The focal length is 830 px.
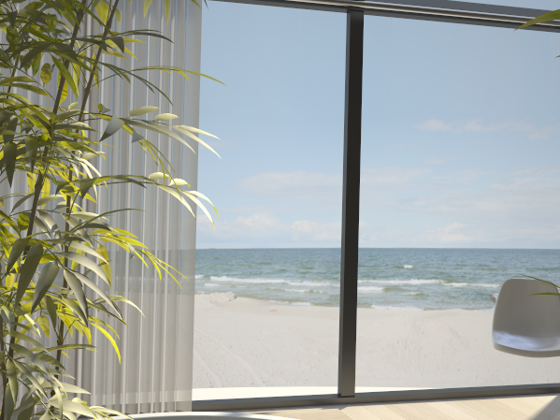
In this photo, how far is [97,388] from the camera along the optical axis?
12.8 ft

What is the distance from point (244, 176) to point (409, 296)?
3.67m

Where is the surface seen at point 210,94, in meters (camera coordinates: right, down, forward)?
(-1.21, -2.02, 14.47)

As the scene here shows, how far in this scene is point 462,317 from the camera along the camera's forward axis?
14.9 m

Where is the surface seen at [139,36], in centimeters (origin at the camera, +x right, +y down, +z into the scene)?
(-66, -82, 390)

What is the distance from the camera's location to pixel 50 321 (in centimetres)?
384

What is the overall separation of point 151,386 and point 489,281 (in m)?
11.8

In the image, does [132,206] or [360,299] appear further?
[360,299]

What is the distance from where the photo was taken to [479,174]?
14.8m

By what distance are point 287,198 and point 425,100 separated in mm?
3067

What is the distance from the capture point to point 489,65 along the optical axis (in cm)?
1480

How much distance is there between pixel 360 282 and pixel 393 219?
1285mm

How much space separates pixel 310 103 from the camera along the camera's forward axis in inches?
581

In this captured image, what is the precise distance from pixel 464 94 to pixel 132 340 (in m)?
11.9

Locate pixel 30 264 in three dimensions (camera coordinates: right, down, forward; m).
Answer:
(-0.36, 0.08, 1.20)

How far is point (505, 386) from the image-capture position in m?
4.63

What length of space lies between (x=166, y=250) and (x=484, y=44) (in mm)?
12081

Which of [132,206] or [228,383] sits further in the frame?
[228,383]

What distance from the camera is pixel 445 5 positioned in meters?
4.42

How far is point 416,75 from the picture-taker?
14.8m

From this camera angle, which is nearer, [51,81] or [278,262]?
[51,81]
